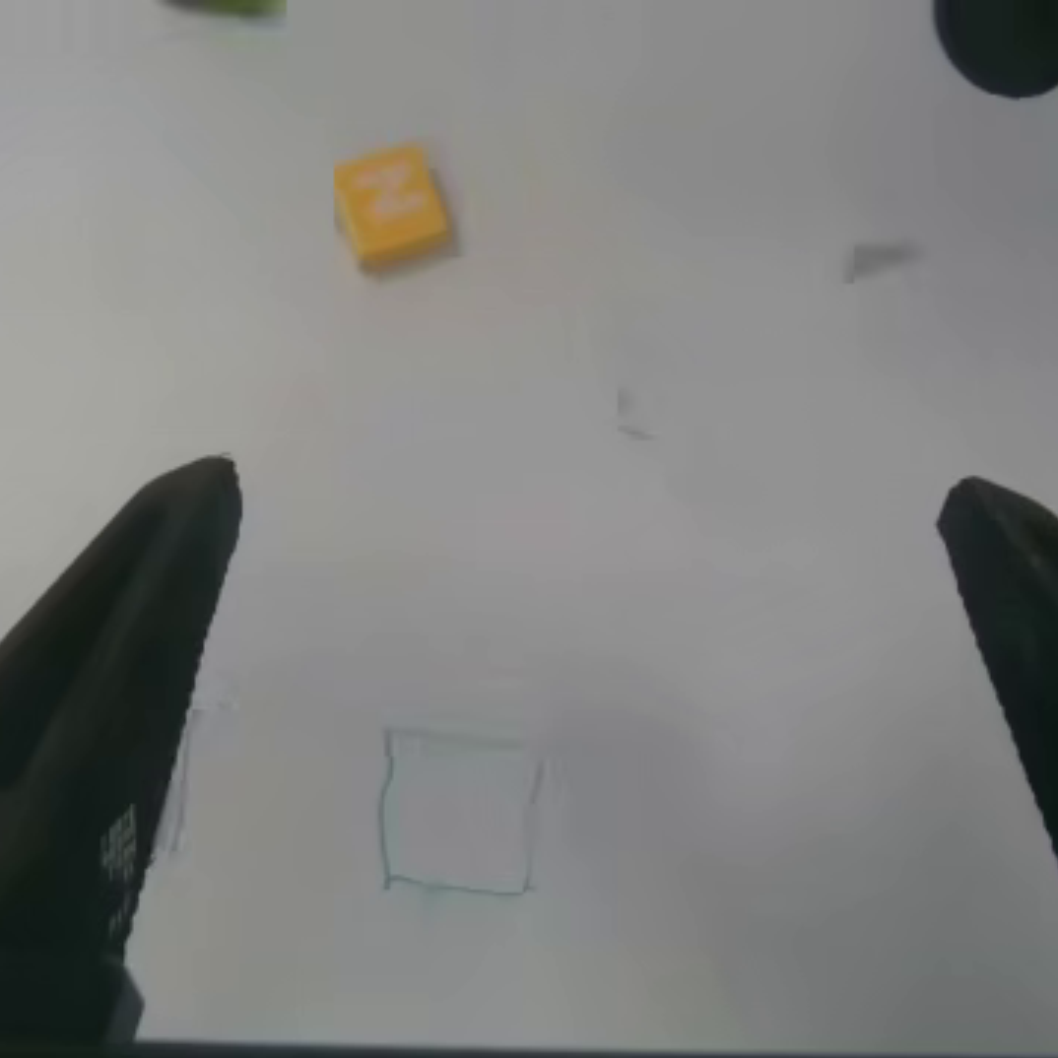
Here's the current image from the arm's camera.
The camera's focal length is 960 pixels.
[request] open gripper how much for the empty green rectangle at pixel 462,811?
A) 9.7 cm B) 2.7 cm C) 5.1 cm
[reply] C
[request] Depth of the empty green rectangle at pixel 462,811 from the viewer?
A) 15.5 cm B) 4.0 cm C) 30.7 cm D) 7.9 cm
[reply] C
